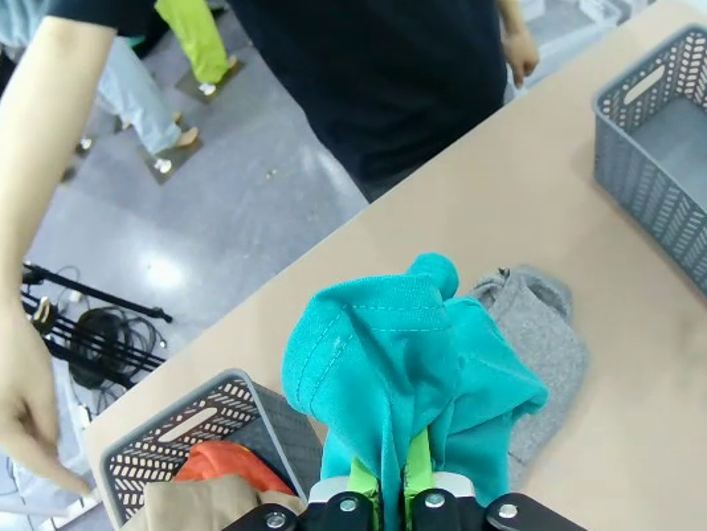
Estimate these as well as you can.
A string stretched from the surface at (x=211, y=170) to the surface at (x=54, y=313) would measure 1.06 m.
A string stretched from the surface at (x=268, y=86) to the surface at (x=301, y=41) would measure 1.72 m.
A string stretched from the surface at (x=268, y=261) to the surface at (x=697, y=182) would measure 1.45 m.
